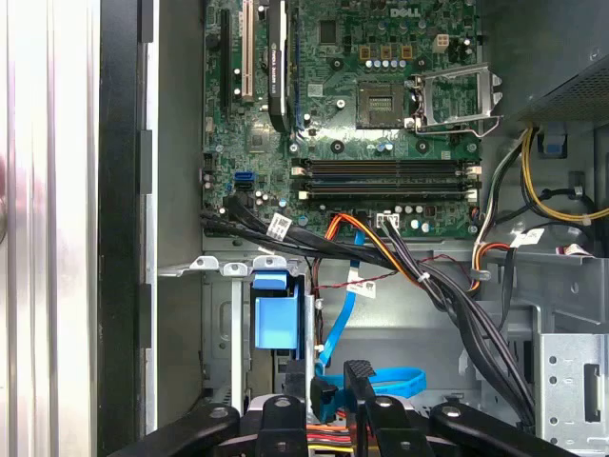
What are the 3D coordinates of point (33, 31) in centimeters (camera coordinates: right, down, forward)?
(-26.2, -19.6, 36.5)

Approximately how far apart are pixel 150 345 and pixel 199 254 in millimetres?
151

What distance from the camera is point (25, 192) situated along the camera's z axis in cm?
36.4

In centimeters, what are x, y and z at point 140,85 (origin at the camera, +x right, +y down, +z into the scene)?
(-7.9, -7.2, 18.4)

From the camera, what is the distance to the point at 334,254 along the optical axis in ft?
0.91

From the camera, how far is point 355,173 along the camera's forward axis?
1.067 feet

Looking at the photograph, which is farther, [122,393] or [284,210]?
[284,210]

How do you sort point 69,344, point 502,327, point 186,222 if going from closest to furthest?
1. point 502,327
2. point 186,222
3. point 69,344

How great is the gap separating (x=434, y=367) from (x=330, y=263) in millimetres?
136

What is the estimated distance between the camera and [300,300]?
0.673 feet

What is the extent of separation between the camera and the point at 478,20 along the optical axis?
0.33m

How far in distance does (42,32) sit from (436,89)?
38.0cm

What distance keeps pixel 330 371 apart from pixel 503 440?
0.27m

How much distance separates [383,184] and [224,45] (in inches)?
7.41

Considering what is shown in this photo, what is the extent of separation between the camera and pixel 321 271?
0.35m

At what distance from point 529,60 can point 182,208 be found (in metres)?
0.27

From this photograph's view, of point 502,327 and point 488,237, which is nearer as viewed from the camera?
point 502,327

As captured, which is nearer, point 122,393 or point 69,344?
point 122,393

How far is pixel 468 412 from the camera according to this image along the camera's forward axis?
0.341ft

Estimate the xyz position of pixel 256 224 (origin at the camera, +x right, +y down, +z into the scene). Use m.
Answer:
(-0.033, -0.006, 0.276)

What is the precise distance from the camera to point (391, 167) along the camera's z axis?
325mm

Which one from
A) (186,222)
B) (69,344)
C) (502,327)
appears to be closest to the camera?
(502,327)

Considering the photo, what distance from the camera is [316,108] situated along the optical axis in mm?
338
